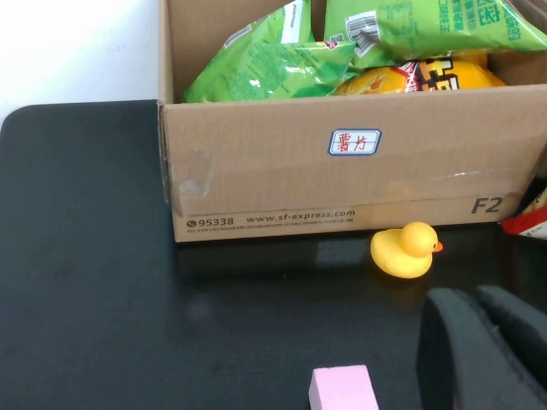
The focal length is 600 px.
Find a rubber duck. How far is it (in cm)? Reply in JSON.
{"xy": [402, 252], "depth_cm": 49.4}
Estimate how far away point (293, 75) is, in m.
0.480
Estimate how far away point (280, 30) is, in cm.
51.2
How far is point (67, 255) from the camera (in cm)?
51.0
